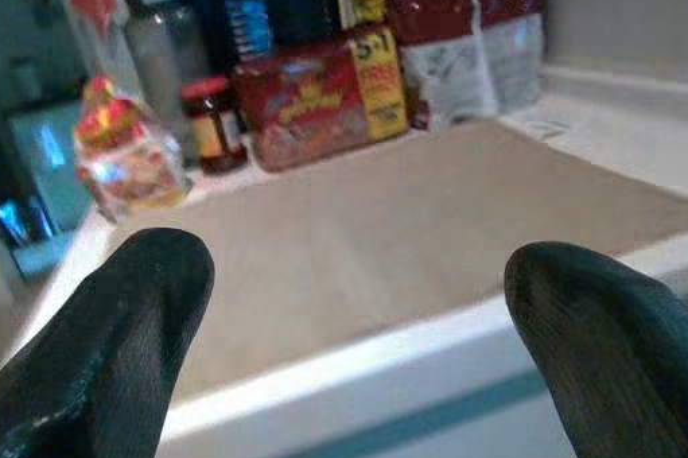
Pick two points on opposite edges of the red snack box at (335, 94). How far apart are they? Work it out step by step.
Actual span ≈ 17.6 cm
Opposite edges: (247, 122), (400, 75)
Span in the image = √((400 - 247)² + (122 - 75)²) = 160 px
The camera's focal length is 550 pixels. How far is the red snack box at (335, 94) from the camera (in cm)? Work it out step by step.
Distance from the camera = focal length · actual span / span in the image = 550 · 17.6 / 160 = 60.5 cm
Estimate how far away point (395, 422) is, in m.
0.290
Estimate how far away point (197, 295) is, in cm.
9.3
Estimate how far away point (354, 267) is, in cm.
37.4
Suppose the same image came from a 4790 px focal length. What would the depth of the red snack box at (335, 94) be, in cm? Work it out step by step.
Distance from the camera = focal length · actual span / span in the image = 4790 · 17.6 / 160 = 526.9 cm
